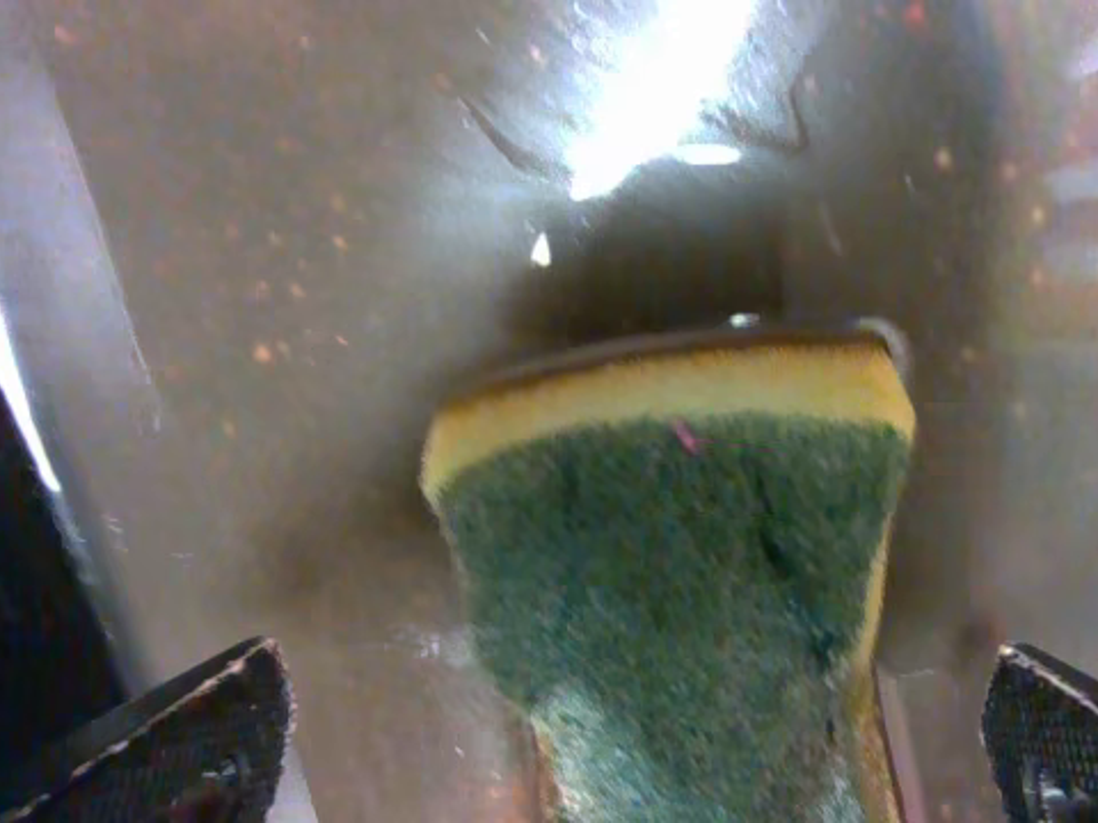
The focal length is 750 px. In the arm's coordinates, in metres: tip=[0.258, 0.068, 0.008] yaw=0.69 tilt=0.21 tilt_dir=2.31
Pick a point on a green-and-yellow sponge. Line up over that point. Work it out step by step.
Green-and-yellow sponge: pixel (675, 552)
Going straight down, the gripper lands at: (632, 681)
Gap right in the picture: about 0.005 m
Gap up in the picture: about 0.022 m
Picture right, in the arm's axes = (cos(yaw), sin(yaw)) = (cos(0.69), sin(0.69)) = (0.771, 0.637)
Picture up, in the arm's axes = (-sin(yaw), cos(yaw)) = (-0.637, 0.771)
Move = gap right * picture right + gap up * picture up = 0.005 * (0.771, 0.637) + 0.022 * (-0.637, 0.771) = (-0.010, 0.020) m
New position = tip + move = (0.258, 0.068) + (-0.010, 0.020) = (0.248, 0.088) m
Distance to move = sqrt((-0.010)^2 + 0.020^2) = 0.022 m
Already lined up (within 0.02 m)? 0.022 >= 0.02, so no
